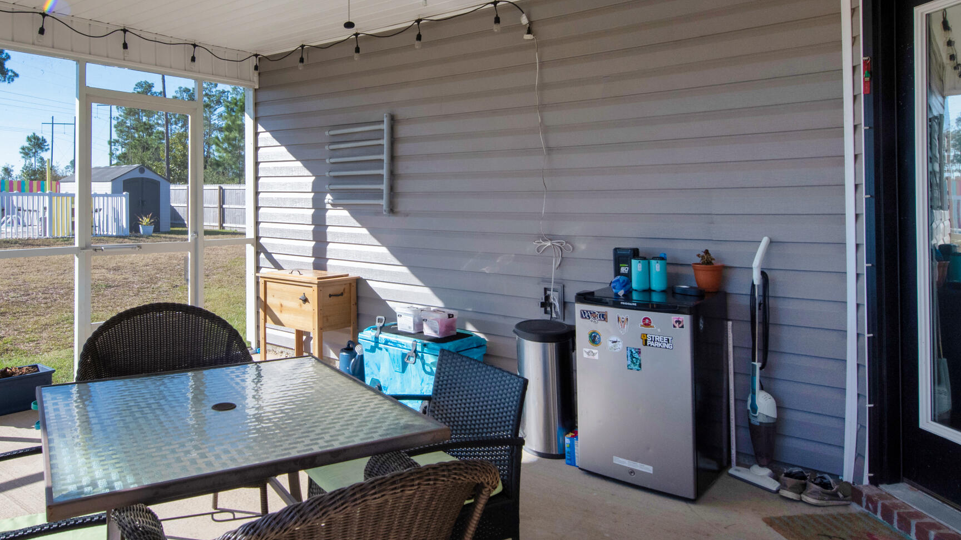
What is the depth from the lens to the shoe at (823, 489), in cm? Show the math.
Edge pixels: (801, 499), (851, 499)
Actual span parallel to the image plane ≈ 22.0 cm
Span in pixels = 851 - 801 = 50 px
Focal length ≈ 650 px
Distance = focal length * actual span / span in pixels = 650 * 22.0 / 50 = 286.0 cm
